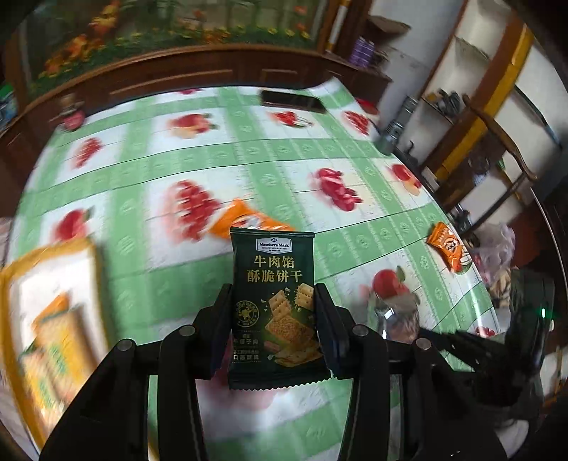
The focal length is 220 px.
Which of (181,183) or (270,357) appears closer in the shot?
(270,357)

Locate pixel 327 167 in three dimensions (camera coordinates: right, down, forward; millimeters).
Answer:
(90, -110, 348)

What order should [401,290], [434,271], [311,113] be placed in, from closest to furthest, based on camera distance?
[401,290] → [434,271] → [311,113]

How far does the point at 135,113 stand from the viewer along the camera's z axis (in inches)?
13.68

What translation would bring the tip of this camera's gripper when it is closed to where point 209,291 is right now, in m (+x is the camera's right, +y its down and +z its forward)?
(-0.065, 0.025, 0.082)

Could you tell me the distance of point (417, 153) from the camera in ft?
3.93

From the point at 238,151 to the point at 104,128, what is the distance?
30.6cm

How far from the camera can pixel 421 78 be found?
94.3 centimetres

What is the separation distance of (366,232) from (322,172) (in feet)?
0.39

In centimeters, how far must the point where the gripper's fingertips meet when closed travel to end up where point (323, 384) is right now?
14.1

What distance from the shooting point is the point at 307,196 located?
11.94 inches

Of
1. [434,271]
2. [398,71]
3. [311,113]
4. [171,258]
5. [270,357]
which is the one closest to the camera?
[270,357]

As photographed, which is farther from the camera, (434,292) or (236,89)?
(236,89)

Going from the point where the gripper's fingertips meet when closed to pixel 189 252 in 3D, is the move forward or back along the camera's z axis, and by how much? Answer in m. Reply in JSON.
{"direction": "forward", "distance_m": 0.098}

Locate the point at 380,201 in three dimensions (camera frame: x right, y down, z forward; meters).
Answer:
(0.178, -0.052, 0.333)

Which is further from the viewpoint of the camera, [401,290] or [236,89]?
[236,89]

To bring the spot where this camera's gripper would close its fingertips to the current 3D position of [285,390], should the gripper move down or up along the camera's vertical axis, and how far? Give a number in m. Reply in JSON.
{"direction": "down", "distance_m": 0.119}

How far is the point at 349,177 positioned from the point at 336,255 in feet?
0.52

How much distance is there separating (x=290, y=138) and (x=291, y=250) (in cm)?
30.9

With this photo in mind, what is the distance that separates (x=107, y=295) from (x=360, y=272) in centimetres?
30.0

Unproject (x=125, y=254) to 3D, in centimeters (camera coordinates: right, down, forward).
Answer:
(-17.0, 2.5, 21.0)

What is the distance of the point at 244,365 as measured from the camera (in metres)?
0.09

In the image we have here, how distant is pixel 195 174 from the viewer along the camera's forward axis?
0.937 feet

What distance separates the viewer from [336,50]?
1093mm

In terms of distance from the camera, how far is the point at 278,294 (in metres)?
0.11

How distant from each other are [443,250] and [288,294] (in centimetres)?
33.4

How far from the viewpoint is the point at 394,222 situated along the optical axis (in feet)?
1.04
